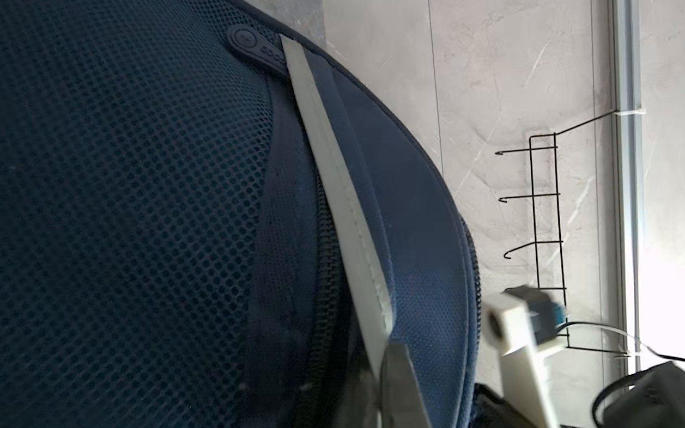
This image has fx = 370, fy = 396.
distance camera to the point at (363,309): 9 cm.
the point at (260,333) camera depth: 10 cm.
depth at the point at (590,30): 52 cm.
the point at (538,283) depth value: 64 cm.
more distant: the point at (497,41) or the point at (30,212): The point at (497,41).
